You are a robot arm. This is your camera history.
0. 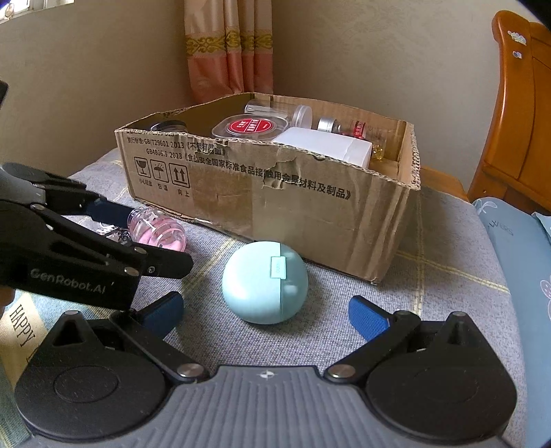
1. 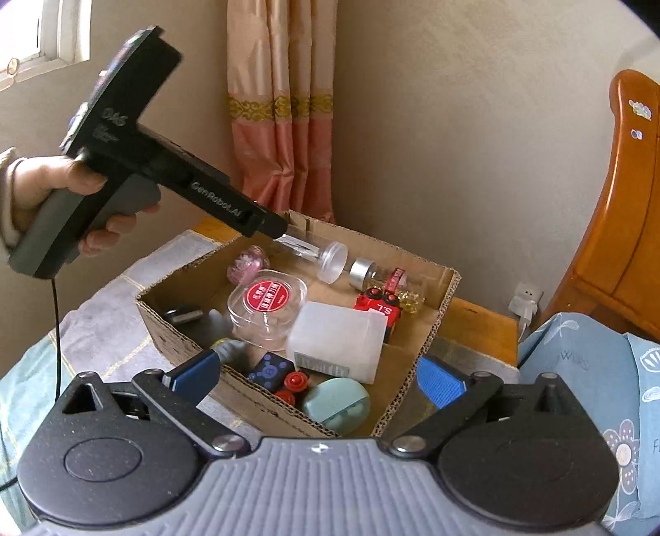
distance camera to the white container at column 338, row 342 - 26.4cm
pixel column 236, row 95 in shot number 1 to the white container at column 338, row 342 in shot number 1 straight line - 62.3cm
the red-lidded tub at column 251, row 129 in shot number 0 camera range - 23.9cm
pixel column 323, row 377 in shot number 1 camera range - 27.6cm
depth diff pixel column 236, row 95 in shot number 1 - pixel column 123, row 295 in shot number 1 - 22.9cm
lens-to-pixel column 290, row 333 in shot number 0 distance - 14.0cm
